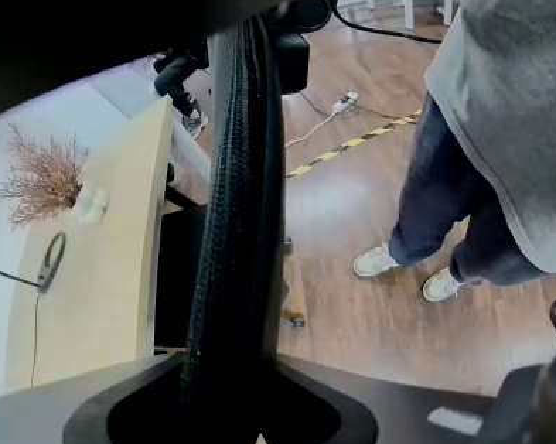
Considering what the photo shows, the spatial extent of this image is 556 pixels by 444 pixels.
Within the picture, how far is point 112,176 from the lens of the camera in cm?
46.3

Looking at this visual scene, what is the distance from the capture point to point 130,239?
13.48 inches

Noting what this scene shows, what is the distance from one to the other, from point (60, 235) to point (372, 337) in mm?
1194

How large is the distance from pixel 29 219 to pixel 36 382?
490 millimetres

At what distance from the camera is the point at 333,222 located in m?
1.04

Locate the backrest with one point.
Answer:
(232, 207)

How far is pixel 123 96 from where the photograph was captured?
1.26 m

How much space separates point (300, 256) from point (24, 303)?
118.0 centimetres

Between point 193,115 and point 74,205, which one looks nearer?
point 74,205

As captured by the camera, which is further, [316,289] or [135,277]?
[316,289]

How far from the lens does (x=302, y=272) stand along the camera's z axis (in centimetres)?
97.2

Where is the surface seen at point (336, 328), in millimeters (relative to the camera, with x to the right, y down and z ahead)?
(256, 427, 833)

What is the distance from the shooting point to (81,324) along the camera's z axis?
0.29m

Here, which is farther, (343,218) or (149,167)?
(343,218)

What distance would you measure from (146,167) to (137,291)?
28.9cm

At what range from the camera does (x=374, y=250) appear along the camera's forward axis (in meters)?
0.90

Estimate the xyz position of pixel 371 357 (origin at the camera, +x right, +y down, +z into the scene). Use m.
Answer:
(0.396, 0.508, 0.753)

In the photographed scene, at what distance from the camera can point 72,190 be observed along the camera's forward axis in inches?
12.89
